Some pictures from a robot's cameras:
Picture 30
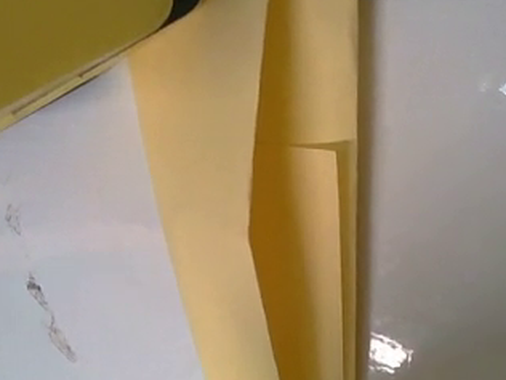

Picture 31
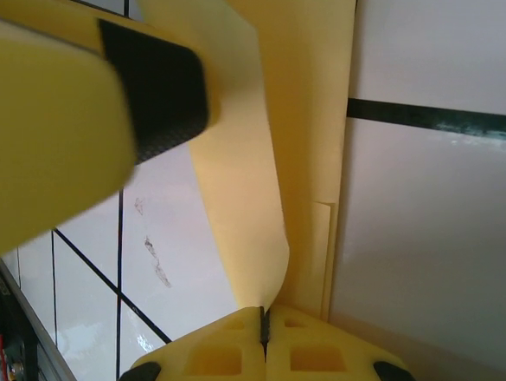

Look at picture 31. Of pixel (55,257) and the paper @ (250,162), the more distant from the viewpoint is pixel (55,257).
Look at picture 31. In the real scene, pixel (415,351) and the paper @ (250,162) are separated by 5.7 cm, point to point.
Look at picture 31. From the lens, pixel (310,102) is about 7.7 cm away.
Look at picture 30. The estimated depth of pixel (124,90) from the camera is 11.4 cm.
